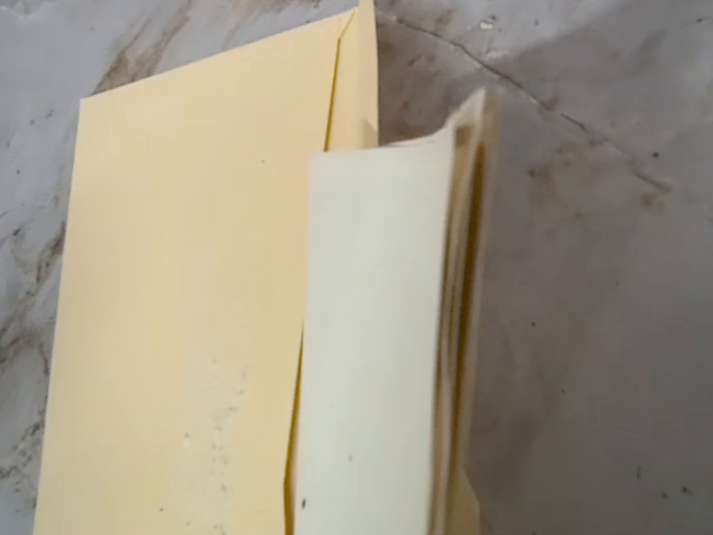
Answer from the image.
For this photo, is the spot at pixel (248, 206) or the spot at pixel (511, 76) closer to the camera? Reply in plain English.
Closer: the spot at pixel (511, 76)
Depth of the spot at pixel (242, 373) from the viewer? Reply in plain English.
That's 18.5 cm.
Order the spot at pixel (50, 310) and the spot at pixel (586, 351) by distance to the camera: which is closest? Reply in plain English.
The spot at pixel (586, 351) is closest.
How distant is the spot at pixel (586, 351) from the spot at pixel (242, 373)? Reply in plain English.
Somewhere around 8.8 cm.
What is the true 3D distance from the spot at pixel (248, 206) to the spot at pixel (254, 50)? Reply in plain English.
I get 4.3 cm.
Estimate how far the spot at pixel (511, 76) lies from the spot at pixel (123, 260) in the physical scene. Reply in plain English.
Estimated: 12.6 cm.
